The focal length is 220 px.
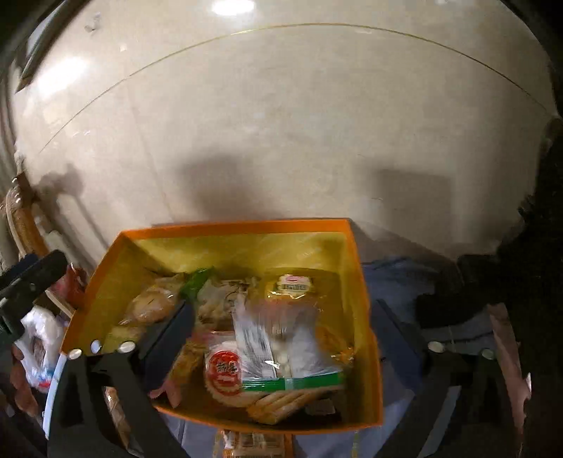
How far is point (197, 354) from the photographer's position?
20.3 cm

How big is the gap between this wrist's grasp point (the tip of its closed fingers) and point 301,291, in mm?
143

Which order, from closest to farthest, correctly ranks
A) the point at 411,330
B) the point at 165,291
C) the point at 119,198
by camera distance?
the point at 411,330 < the point at 165,291 < the point at 119,198

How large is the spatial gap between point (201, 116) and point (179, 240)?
167 millimetres

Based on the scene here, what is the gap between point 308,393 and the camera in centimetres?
15.7

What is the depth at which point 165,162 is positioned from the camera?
24.3 cm

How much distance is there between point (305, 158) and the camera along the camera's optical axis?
0.218 metres

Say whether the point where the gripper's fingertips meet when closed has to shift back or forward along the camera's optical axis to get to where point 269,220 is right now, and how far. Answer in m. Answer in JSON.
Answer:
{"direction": "forward", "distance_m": 0.130}

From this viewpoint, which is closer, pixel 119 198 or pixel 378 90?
pixel 378 90

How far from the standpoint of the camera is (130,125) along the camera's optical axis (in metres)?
0.208

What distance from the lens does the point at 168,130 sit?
0.698 feet

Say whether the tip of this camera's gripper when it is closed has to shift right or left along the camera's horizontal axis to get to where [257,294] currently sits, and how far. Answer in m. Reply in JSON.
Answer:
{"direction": "left", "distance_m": 0.034}

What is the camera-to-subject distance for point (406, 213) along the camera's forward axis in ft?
0.773

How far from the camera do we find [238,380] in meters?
0.175

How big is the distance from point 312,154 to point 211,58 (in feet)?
0.490

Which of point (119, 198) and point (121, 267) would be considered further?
point (119, 198)

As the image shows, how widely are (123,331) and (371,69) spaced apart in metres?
0.401

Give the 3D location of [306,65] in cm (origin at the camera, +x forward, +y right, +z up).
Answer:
(15.1, 2.2, 15.8)

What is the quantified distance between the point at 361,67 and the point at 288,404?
309 mm

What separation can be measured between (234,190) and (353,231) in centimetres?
15.8

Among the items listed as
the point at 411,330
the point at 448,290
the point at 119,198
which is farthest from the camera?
the point at 119,198

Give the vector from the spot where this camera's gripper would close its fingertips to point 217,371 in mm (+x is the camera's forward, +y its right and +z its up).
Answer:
(53, -65, -96)

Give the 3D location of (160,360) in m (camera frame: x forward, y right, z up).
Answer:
(0.068, -0.049, -0.049)

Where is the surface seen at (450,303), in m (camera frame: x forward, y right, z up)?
(0.200, 0.207, -0.079)

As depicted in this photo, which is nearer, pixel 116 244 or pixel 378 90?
pixel 378 90

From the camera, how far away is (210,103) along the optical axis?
0.188m

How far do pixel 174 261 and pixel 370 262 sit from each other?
297 mm
